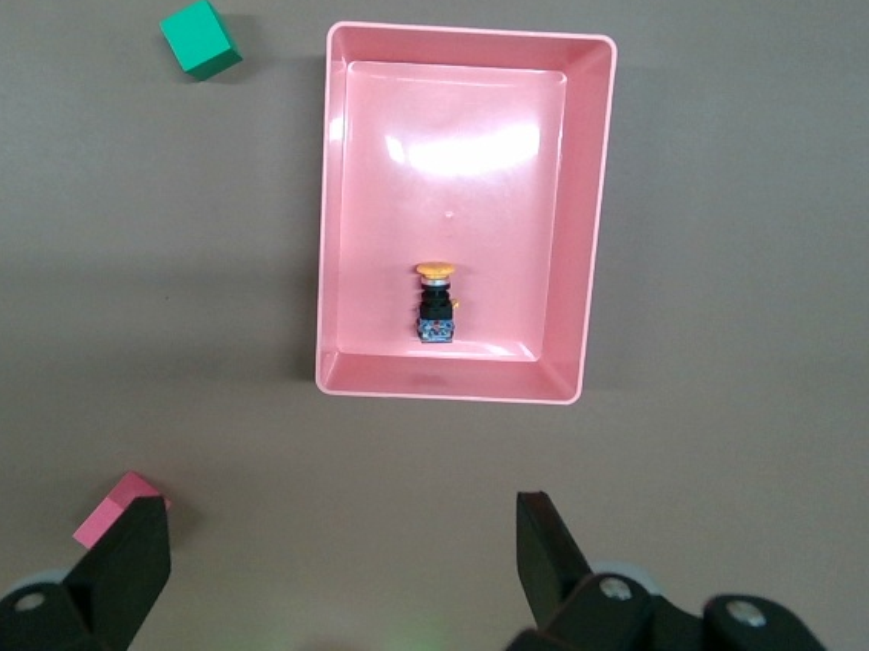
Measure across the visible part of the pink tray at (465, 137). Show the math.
Real size ~ 32.5 cm
Edge pixels: (455, 399), (472, 29)
Size in pixels = sqrt((472 - 455)**2 + (399 - 29)**2) = 370 px
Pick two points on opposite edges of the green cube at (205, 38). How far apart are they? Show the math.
Real size ~ 5.1 cm
Edge pixels: (174, 55), (224, 28)
Size in pixels = sqrt((224 - 174)**2 + (55 - 28)**2) = 57 px
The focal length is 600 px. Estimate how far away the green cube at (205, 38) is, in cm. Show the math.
Distance from the camera = focal length * real size / size in pixels = 600 * 5.1 / 57 = 53.7 cm
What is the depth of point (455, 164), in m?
0.598
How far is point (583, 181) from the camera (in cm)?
54.1
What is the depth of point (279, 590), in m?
0.677
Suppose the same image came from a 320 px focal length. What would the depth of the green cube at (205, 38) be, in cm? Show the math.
Distance from the camera = focal length * real size / size in pixels = 320 * 5.1 / 57 = 28.6 cm
